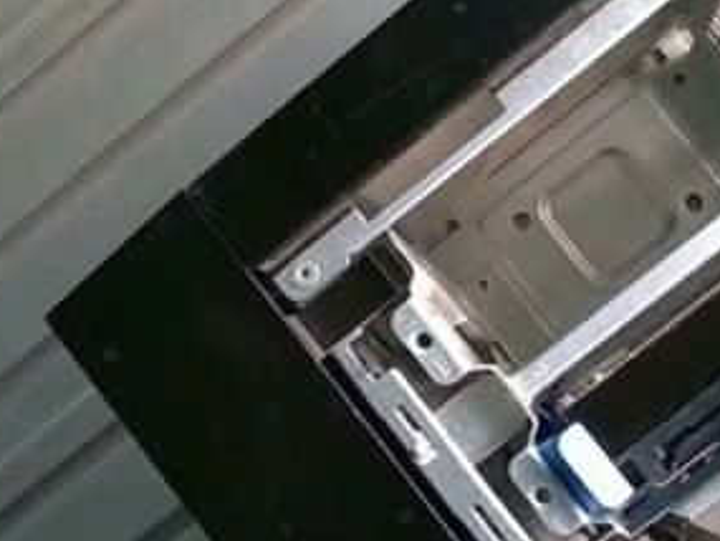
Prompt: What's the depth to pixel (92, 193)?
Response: Maybe 37.6 cm.

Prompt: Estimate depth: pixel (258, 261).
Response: Close to 17.7 cm.

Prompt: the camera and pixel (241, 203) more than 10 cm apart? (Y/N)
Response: Y

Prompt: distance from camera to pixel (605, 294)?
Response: Approximately 32.8 cm.

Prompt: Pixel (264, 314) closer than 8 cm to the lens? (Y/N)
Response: N

